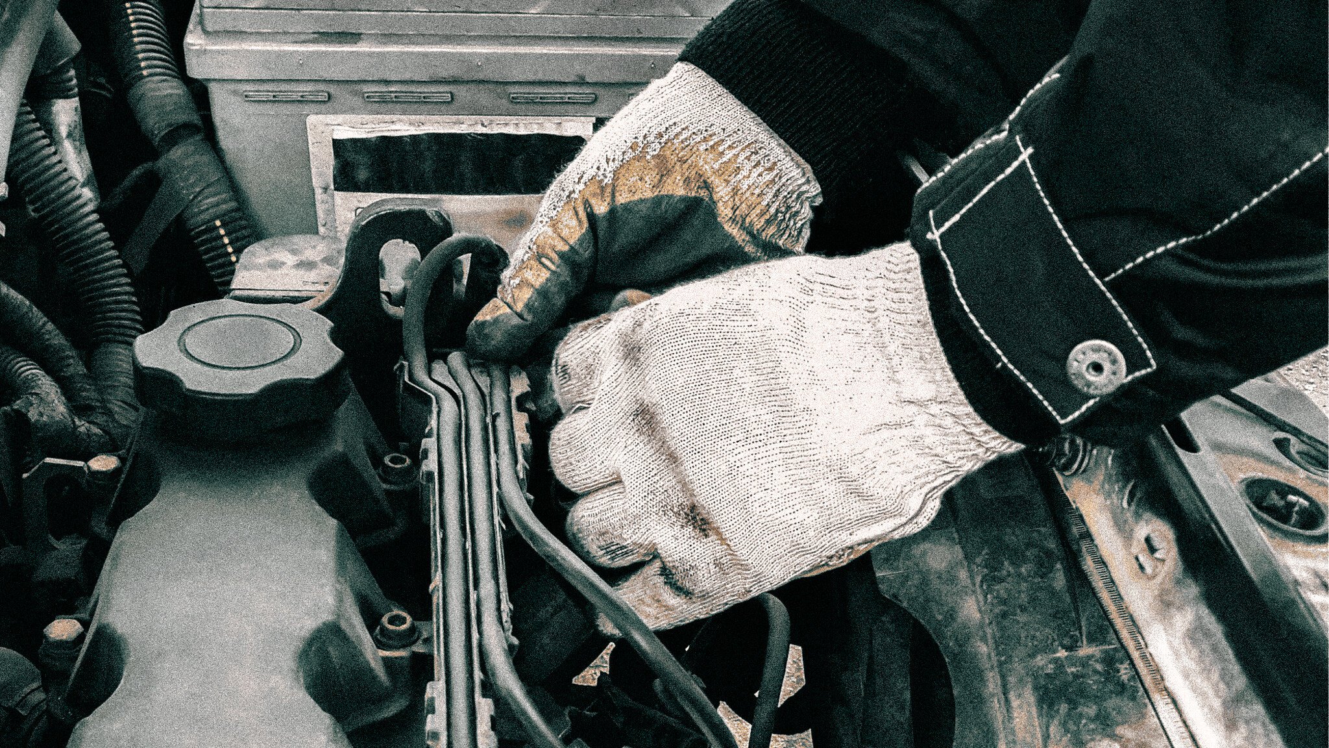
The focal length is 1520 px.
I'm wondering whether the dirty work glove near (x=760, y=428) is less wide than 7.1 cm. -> no
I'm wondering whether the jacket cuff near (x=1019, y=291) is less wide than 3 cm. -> no
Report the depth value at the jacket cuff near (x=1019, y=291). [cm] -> It's 47.2 cm away.
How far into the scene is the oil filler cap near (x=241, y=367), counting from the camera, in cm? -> The camera is 54.3 cm from the oil filler cap near (x=241, y=367).
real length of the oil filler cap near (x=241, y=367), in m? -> My estimate is 0.075 m.
